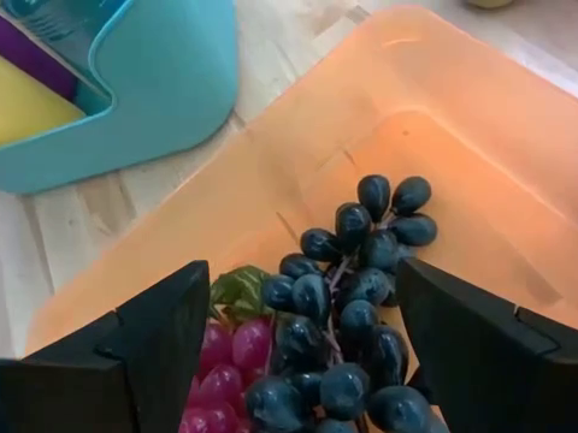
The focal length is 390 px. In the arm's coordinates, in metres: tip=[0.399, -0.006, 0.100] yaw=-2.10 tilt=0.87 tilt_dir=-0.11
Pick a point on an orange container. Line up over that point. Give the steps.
Orange container: at (416, 104)
Spot straight below the gripper: (368, 316)
Offset right in the image ≈ 0.031 m
Offset up in the image ≈ 0.128 m
Image right, in the arm's axes = (cos(yaw), sin(yaw)) = (cos(-2.10), sin(-2.10)) = (-0.505, -0.863)
Image up, in the arm's axes = (-sin(yaw), cos(yaw)) = (0.863, -0.505)
Move = offset right × image right + offset up × image up = 0.031 × (-0.505, -0.863) + 0.128 × (0.863, -0.505) = (0.095, -0.091) m
Target = tip + move = (0.399, -0.006) + (0.095, -0.091) = (0.494, -0.097) m
Distance to move = √(0.095² + (-0.091)²) = 0.132 m
Already lined up (within 0.02 m)? 0.132 ≥ 0.02, so no
